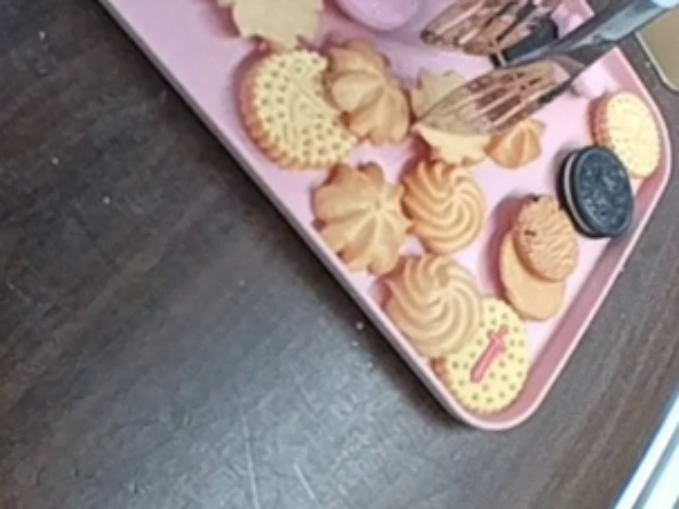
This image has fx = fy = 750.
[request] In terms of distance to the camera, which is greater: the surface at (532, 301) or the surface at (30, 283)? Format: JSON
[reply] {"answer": "surface at (532, 301)"}
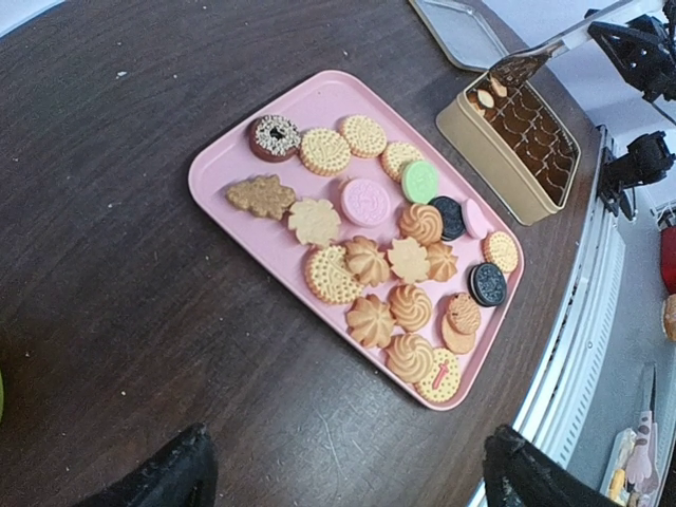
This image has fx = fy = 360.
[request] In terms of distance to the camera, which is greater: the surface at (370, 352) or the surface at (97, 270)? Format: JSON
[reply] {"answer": "surface at (370, 352)"}
